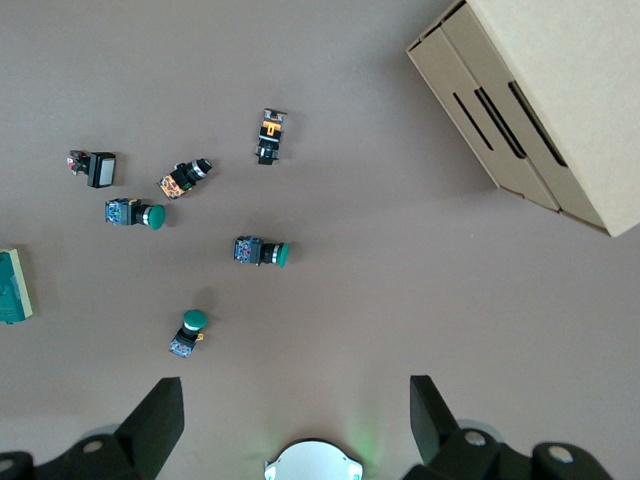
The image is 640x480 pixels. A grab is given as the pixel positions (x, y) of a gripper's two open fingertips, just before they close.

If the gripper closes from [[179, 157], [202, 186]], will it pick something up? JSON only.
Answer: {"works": true}

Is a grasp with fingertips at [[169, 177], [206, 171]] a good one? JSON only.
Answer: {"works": false, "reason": "too_narrow"}

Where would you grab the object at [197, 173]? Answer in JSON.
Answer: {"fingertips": [[174, 159], [201, 189]]}

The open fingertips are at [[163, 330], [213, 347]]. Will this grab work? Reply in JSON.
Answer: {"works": true}

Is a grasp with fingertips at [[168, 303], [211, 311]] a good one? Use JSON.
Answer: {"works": false, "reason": "slips"}

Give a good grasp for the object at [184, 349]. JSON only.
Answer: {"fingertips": [[168, 330], [210, 335]]}

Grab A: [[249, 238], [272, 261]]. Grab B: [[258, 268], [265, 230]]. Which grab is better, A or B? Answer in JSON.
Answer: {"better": "B", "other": "finger_hits_object"}

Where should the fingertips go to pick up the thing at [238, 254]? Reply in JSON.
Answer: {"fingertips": [[261, 264], [264, 232]]}

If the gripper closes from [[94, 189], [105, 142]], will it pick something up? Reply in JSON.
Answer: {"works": true}

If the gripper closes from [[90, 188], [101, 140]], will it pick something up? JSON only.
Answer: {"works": true}

